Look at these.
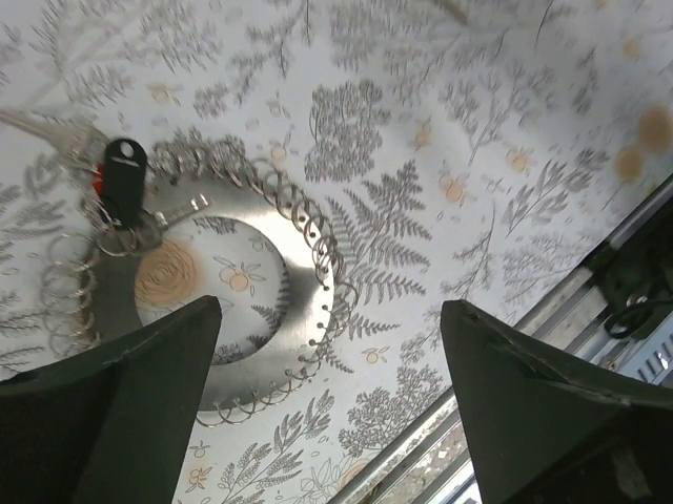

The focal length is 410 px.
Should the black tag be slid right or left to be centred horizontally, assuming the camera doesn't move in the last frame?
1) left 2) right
2) right

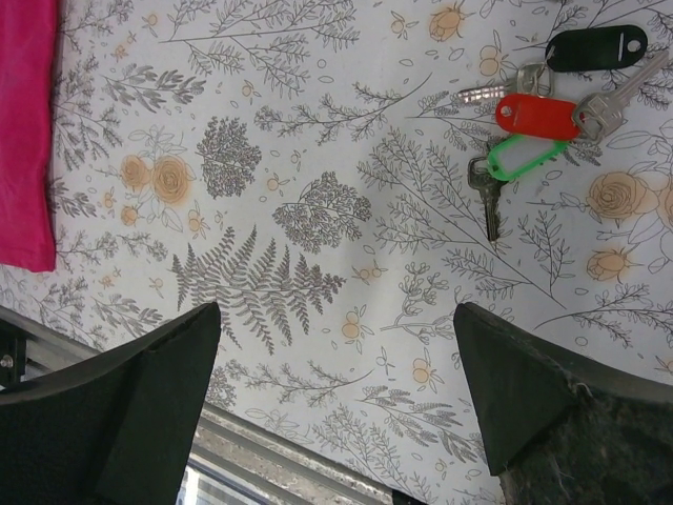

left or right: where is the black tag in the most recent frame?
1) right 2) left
1) right

